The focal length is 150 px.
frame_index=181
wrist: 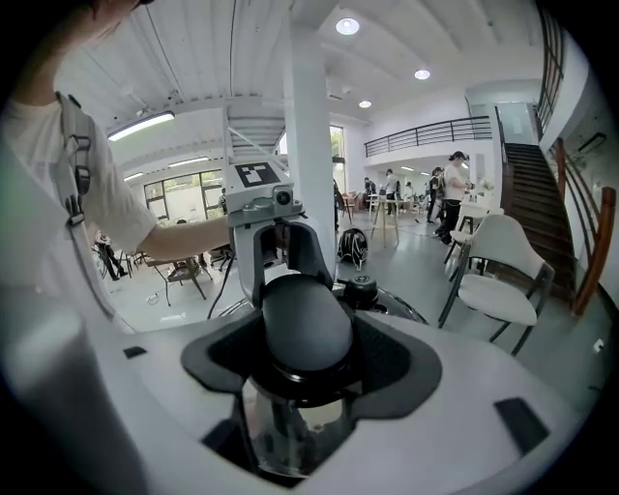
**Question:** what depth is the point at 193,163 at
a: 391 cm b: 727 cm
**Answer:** a

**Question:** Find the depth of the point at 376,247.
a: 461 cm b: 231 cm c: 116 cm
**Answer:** b

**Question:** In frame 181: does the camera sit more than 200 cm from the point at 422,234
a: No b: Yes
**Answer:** b

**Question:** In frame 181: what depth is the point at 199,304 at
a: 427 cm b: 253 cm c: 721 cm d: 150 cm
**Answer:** d

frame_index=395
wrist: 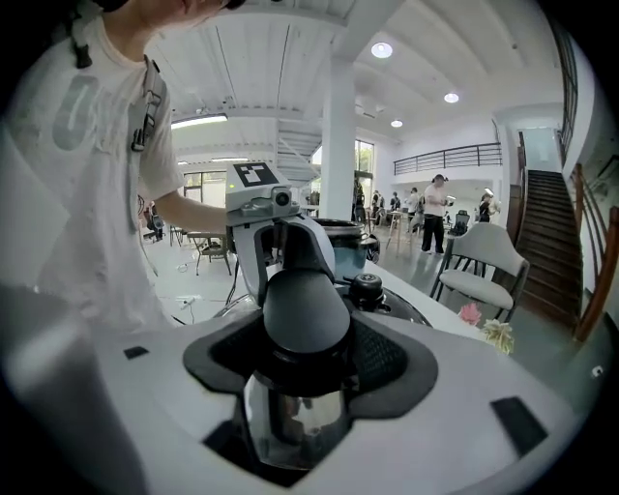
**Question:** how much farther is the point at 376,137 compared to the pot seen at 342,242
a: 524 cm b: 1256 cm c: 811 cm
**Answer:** a

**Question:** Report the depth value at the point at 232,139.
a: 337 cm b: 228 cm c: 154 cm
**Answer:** a

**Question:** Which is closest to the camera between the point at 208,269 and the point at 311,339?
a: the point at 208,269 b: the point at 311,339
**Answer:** b

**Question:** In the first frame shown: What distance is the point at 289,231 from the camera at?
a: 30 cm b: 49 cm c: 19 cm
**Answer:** c

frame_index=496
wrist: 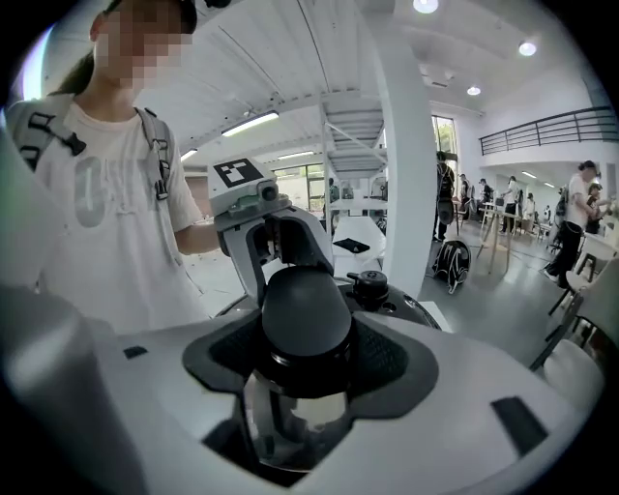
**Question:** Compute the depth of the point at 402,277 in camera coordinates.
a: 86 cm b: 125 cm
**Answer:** a

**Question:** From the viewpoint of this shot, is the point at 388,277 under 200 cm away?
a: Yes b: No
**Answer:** a

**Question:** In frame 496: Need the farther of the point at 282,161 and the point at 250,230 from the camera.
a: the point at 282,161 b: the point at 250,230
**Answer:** a

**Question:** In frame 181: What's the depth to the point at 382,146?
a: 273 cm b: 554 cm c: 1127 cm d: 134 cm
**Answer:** b

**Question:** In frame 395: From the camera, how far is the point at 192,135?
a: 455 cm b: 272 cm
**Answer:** b

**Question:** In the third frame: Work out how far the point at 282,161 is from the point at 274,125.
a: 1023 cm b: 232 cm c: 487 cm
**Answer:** b

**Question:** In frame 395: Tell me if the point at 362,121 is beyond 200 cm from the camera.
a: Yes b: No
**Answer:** a

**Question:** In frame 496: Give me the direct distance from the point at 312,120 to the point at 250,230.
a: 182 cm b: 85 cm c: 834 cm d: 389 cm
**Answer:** d

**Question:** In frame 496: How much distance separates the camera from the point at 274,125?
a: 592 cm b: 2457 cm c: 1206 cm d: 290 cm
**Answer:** d

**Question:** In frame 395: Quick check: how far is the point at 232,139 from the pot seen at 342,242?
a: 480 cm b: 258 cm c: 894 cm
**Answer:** a

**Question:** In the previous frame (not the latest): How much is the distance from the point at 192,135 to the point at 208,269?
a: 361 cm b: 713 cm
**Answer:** a

